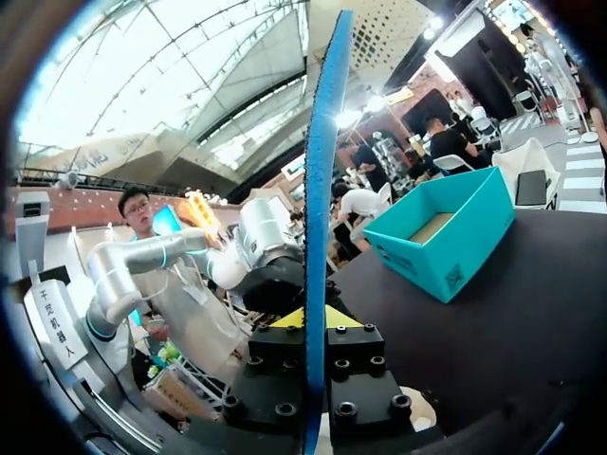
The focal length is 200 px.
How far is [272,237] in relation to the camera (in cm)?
33.9

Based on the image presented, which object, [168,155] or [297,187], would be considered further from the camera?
[297,187]

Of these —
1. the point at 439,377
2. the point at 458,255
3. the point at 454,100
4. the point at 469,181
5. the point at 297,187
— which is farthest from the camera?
the point at 297,187

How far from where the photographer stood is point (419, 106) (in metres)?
4.43

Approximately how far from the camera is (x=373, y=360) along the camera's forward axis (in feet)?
0.21

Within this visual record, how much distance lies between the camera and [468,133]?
2654 millimetres

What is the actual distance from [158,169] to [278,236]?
19.275 feet

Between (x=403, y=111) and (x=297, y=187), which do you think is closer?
(x=403, y=111)

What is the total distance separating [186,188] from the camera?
5406 mm

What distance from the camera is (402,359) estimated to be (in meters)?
0.27

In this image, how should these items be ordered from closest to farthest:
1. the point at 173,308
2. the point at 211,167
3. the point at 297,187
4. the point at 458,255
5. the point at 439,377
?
the point at 439,377 → the point at 458,255 → the point at 173,308 → the point at 211,167 → the point at 297,187

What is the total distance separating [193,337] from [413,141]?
5558 millimetres

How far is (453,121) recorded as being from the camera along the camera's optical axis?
9.086 ft

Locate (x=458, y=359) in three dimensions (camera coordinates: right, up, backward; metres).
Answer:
(0.207, -0.186, -0.193)

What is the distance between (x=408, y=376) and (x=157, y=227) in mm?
1800

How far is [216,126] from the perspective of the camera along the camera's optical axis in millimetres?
4554

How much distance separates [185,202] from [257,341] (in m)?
5.76

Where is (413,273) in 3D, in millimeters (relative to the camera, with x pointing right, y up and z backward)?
(213, -90, -403)

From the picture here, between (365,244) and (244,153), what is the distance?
18.884ft

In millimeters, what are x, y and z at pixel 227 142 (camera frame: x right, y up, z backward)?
(-2847, 2860, -5379)

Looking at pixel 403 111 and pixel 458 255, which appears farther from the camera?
pixel 403 111

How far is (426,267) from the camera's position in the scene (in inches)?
12.41

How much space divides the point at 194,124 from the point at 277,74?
2.71m
